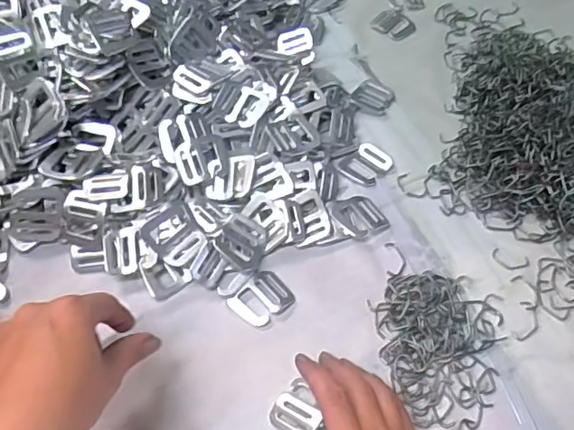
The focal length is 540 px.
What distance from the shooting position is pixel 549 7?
2.177ft

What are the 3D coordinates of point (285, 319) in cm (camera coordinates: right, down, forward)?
(-0.1, 8.4, 43.9)

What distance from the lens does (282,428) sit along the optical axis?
390 millimetres

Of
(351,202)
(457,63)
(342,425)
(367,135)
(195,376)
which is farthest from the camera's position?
(457,63)

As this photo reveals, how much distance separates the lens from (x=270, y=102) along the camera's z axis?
514mm

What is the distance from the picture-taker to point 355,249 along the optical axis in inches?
18.59

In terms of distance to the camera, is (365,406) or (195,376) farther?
(195,376)

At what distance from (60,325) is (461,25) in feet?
1.85

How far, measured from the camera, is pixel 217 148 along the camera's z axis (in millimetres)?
492

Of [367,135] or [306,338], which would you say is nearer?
[306,338]

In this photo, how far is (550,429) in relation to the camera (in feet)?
1.32

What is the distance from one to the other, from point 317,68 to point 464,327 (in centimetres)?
31.7

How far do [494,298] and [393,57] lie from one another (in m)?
0.31

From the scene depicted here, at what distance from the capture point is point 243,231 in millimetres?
465

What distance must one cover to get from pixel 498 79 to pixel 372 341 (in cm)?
32.1

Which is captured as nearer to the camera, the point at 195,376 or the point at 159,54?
the point at 195,376

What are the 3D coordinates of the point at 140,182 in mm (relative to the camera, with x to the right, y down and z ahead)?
(-123, -27, 462)

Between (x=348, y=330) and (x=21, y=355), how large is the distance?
24.1 centimetres

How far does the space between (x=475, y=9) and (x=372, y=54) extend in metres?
0.16

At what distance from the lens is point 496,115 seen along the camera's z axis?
532mm

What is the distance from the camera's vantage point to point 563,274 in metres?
0.47

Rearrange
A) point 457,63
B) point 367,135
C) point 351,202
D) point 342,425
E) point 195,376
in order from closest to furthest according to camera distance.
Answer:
point 342,425, point 195,376, point 351,202, point 367,135, point 457,63

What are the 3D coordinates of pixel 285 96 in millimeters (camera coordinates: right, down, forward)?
(-2, -115, 527)
